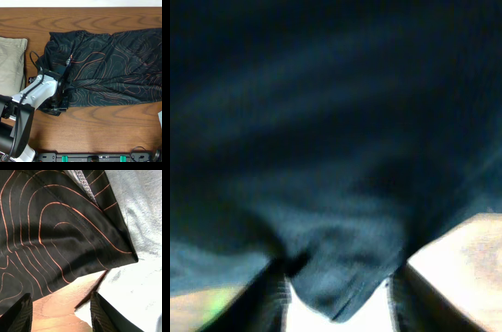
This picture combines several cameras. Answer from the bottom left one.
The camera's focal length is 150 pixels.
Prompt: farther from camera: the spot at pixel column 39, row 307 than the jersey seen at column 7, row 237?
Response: yes

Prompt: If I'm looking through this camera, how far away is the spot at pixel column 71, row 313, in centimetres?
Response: It's about 21.1 cm away.

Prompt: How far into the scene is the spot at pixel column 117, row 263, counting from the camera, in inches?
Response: It's roughly 5.6 in from the lens.

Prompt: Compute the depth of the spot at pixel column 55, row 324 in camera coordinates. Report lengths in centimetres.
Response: 22.5 cm from the camera.

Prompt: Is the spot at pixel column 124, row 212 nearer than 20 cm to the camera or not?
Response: yes

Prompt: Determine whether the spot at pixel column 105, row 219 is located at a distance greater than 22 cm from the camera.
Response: no

